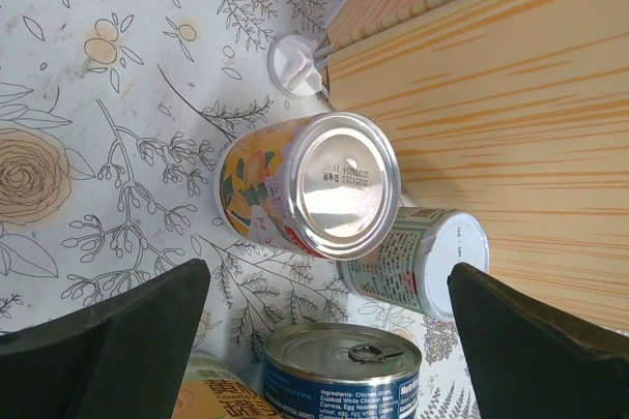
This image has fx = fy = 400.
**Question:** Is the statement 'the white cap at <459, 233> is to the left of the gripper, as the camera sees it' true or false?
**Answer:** false

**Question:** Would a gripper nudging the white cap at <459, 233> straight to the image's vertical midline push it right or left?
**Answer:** left

